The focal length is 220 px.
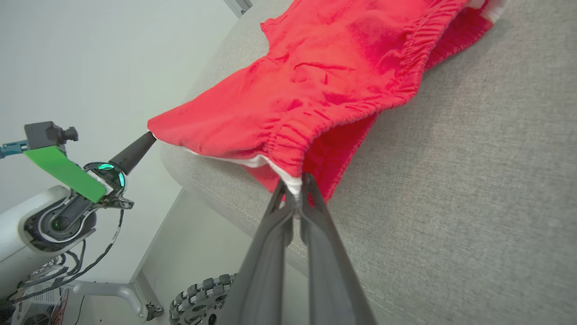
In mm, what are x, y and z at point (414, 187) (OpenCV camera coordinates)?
(82, 17, 143)

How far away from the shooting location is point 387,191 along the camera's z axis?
0.502ft

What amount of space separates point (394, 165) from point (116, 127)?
0.901 m

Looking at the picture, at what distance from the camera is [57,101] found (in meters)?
0.637

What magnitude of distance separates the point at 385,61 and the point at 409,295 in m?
0.162

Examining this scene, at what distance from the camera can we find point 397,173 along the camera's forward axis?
0.152 m

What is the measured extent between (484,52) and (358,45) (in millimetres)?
90

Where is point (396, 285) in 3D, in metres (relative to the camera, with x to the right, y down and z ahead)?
(0.068, 0.078, 0.138)

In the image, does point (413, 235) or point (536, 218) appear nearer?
point (536, 218)

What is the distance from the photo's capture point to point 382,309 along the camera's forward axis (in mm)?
142

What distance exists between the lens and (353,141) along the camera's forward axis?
0.531ft

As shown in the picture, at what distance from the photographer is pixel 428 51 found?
132 mm

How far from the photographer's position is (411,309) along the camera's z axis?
0.426 feet

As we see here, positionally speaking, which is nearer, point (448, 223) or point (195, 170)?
point (448, 223)

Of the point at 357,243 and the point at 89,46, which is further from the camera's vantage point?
the point at 89,46

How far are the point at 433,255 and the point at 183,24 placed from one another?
1045mm

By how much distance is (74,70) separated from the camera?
0.653 m

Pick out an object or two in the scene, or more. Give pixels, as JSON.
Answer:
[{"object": "shorts", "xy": [315, 90]}]
